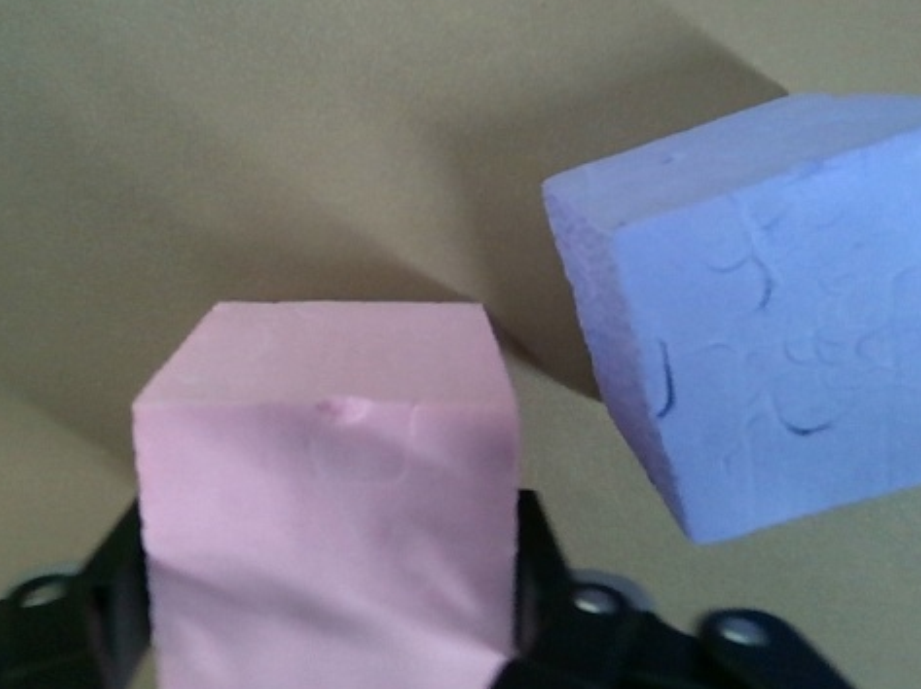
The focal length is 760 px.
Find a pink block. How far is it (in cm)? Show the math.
Location: (328, 442)
Endpoints: (141, 508), (513, 508)
Span in the image = 513 − 141 = 372 px
Real span ≈ 6.1 cm
Depth = focal length × real span ÷ span in the image = 760 × 6.1 ÷ 372 = 12.5 cm
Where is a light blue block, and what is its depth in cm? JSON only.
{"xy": [785, 267], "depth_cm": 11.4}
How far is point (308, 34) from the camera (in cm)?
16.5
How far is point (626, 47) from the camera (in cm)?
16.5
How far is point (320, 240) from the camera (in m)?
0.174
